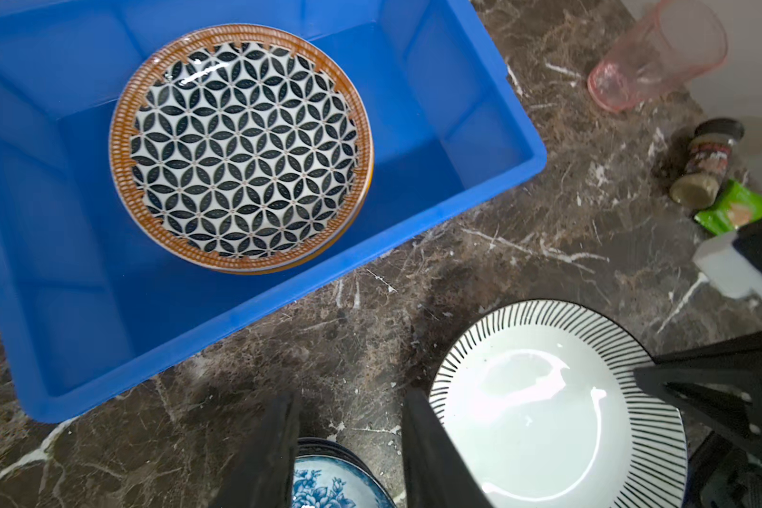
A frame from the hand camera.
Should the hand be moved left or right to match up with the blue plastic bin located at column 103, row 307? left
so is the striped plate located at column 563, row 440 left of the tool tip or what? no
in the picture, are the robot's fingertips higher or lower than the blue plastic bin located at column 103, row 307 lower
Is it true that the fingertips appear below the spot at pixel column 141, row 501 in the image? no
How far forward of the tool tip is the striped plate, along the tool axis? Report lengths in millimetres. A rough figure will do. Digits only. 110
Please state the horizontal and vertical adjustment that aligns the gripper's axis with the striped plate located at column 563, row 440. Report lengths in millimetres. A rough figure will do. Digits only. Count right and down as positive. [192, 196]
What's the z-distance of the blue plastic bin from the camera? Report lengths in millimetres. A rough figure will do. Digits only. 241
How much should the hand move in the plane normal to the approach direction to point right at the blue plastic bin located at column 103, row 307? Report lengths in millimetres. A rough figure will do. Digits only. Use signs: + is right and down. [-182, 71]
